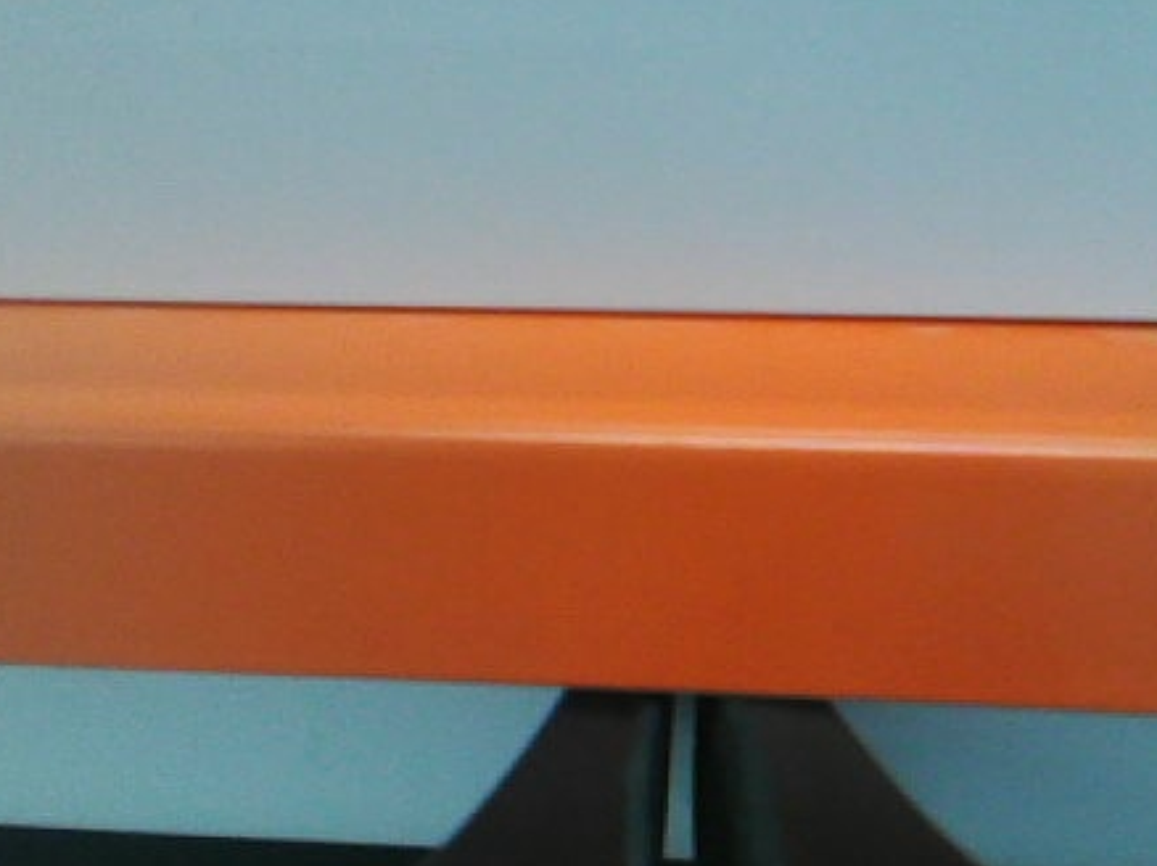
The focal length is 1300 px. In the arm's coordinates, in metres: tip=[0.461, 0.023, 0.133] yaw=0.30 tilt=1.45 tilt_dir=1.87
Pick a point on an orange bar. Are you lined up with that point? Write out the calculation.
Orange bar: at (685, 547)
Where the gripper would land if lowered straight down: (696, 698)
Error right in the image ≈ -0.001 m
Error up in the image ≈ -0.019 m, after correcting for the viewing angle (in raw pixels, the point is above the landing spot)
Image right, in the arm's axes = (cos(yaw), sin(yaw)) = (cos(0.30), sin(0.30)) = (0.955, 0.296)
Image up, in the arm's axes = (-sin(yaw), cos(yaw)) = (-0.296, 0.955)
Move = error right × image right + error up × image up = -0.001 × (0.955, 0.296) + (-0.019) × (-0.296, 0.955) = (0.005, -0.018) m
Goal = tip + move = (0.461, 0.023) + (0.005, -0.018) = (0.466, 0.005) m
Distance to move = √(0.005² + (-0.018)²) = 0.019 m
Lined up (within 0.02 m)? 0.019 < 0.02, so yes
